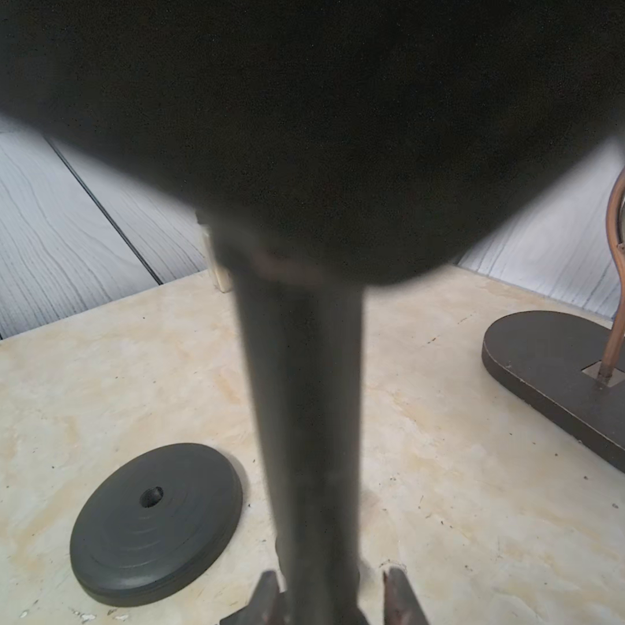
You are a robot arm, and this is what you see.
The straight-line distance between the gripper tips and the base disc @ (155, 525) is 7.9 inches.
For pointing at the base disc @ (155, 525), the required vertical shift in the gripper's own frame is down.
